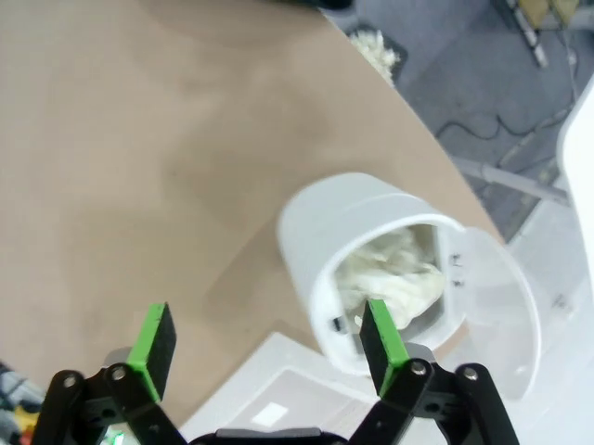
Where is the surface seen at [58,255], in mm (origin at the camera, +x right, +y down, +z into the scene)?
(-252, 26, 294)

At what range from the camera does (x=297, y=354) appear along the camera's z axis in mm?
360

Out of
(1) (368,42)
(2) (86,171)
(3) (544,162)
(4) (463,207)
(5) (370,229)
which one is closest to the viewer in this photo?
(5) (370,229)

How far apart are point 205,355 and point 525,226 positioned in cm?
174.8

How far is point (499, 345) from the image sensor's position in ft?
0.59

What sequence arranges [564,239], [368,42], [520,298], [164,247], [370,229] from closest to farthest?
[520,298] → [370,229] → [164,247] → [368,42] → [564,239]

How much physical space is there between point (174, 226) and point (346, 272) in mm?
168

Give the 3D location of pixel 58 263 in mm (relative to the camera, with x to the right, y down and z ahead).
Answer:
(-256, 35, 297)

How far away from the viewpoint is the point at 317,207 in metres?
0.28

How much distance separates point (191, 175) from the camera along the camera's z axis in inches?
11.76

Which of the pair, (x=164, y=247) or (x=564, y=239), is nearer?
(x=164, y=247)

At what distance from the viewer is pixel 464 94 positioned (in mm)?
1266

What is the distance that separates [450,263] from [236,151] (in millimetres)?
208

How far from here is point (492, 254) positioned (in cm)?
17.4

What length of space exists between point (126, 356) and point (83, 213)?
0.811 ft

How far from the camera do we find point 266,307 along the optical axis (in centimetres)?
37.0

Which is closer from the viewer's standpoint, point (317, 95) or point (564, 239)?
point (317, 95)

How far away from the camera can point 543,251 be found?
4.425 ft

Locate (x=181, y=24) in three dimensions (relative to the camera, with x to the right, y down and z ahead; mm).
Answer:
(-101, -180, 244)

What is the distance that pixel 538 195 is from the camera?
71.5 centimetres

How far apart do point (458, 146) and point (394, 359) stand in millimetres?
1477

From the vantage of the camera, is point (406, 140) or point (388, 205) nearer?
point (388, 205)

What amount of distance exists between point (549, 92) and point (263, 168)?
1.90 m
